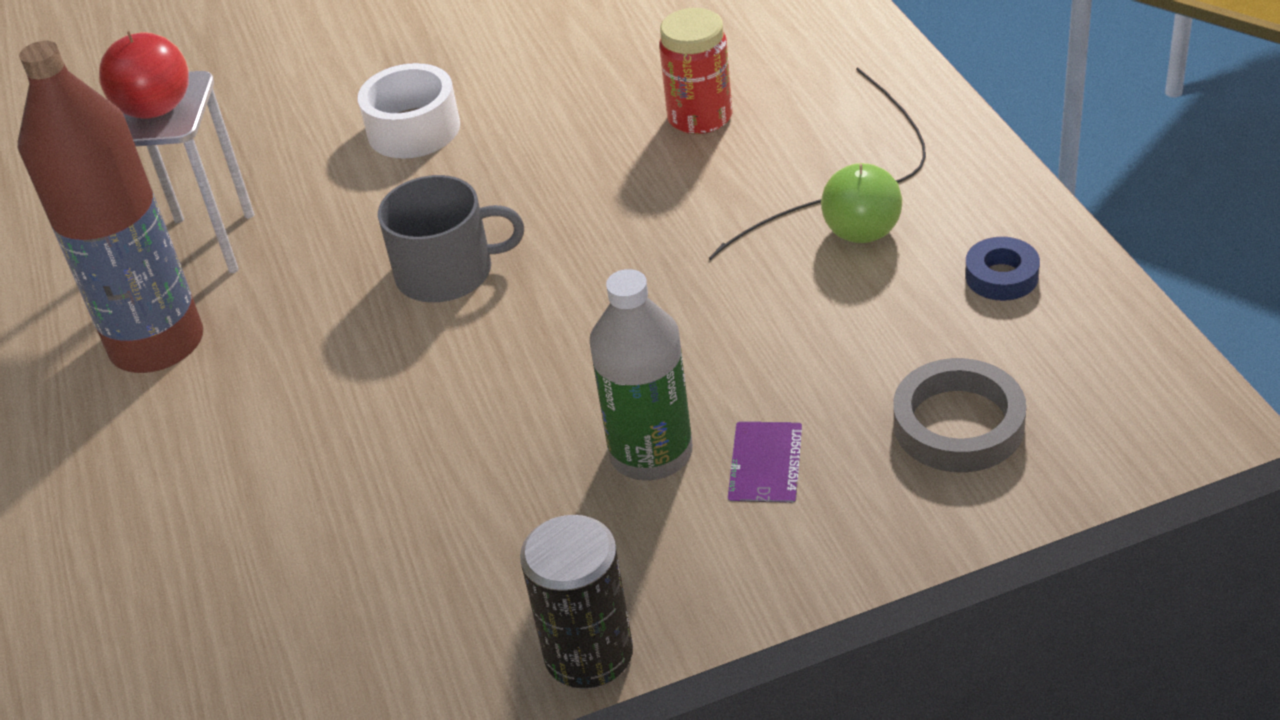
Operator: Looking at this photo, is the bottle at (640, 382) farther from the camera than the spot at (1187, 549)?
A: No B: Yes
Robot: B
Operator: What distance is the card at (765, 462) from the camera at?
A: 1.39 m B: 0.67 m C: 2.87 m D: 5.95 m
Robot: A
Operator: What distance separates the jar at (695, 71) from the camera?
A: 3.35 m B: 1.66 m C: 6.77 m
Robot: B
